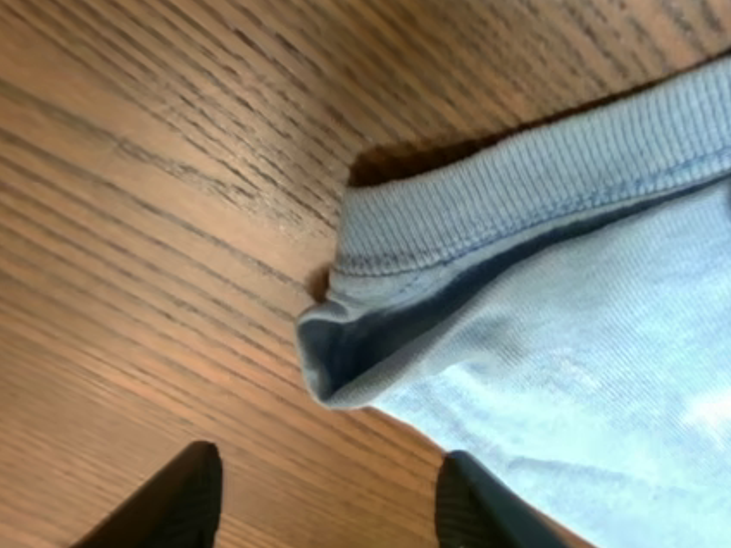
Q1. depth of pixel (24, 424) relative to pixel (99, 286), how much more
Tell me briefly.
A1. Around 4.1cm deeper.

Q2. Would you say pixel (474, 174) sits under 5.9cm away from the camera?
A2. no

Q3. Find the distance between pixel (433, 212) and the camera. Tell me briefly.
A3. Somewhere near 10.8cm.

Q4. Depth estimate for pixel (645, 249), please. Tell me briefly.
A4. It's 10.8cm away.

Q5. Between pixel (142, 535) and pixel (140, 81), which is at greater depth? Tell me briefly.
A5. Pixel (140, 81) is the farther one.

